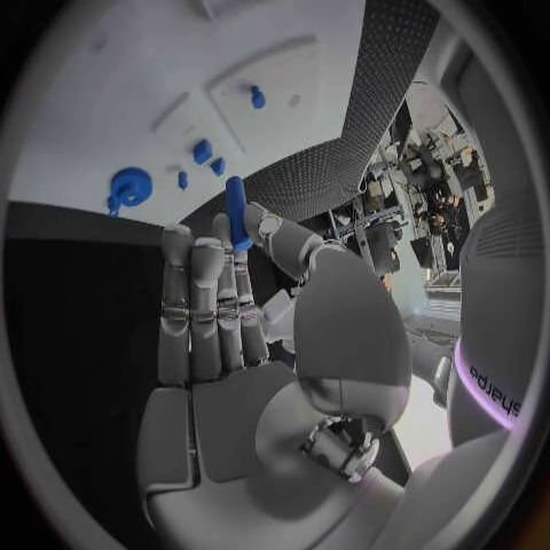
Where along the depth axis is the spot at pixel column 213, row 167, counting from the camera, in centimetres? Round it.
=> 19 cm
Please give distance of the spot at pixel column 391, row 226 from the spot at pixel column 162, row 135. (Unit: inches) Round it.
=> 62 in
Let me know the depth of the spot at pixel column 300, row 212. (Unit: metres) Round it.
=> 0.57 m
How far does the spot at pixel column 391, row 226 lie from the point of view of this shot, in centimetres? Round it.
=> 111 cm
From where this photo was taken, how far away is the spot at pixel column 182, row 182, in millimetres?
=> 174 mm
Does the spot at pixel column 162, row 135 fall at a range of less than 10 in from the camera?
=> Yep
